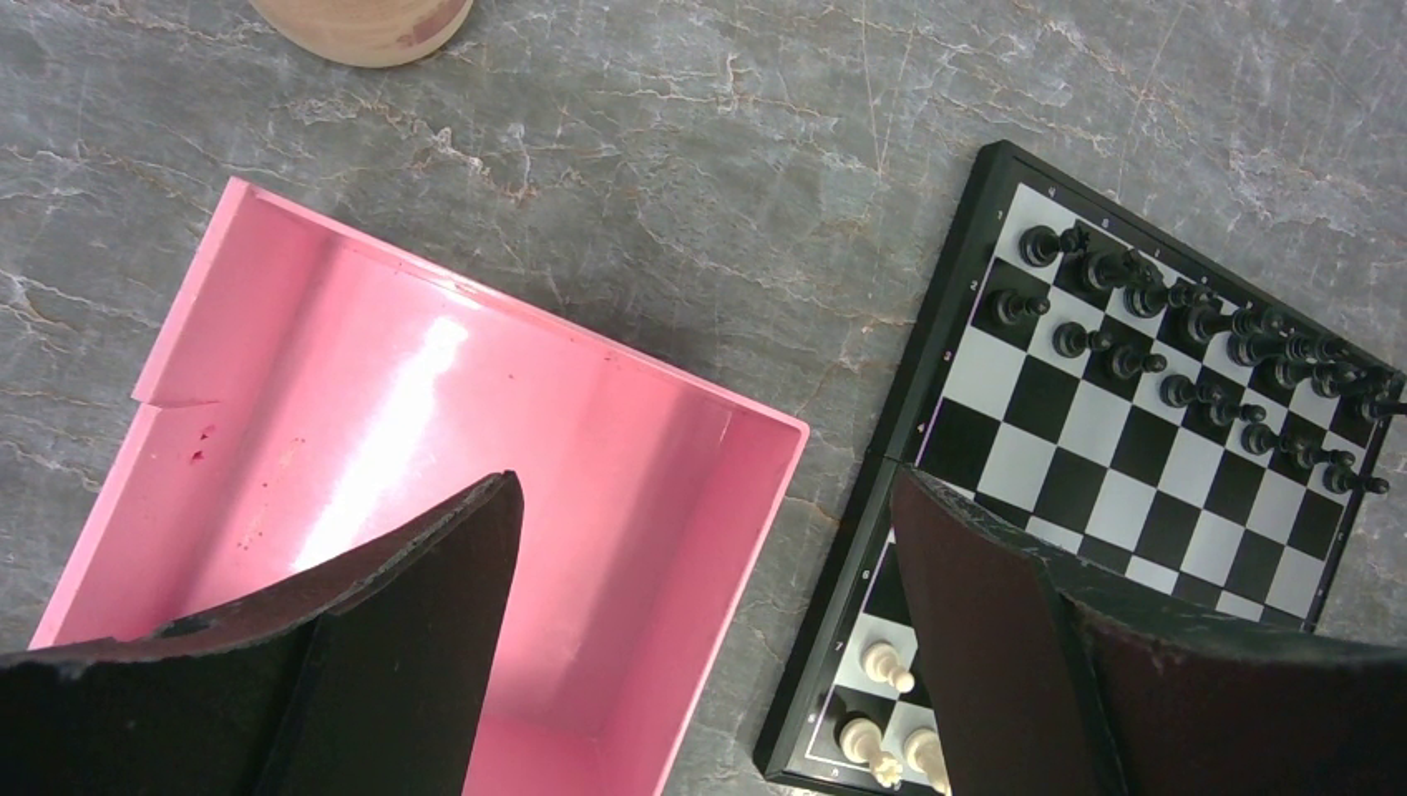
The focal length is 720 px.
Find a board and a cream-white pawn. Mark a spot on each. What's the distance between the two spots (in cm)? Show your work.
Board: at (1110, 471), depth ≈ 32.5 cm
Cream-white pawn: at (881, 664), depth ≈ 29.8 cm
Offset in the image plane ≈ 13.5 cm
Depth offset = 32.5 − 29.8 = 2.7 cm
Distance = √(offset in the image plane² + depth offset²) = √(13.5² + 2.7²) = 13.8 cm
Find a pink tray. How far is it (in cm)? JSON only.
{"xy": [354, 382], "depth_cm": 24.7}
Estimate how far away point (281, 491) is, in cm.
24.4
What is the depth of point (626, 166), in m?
0.270
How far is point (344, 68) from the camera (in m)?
0.241
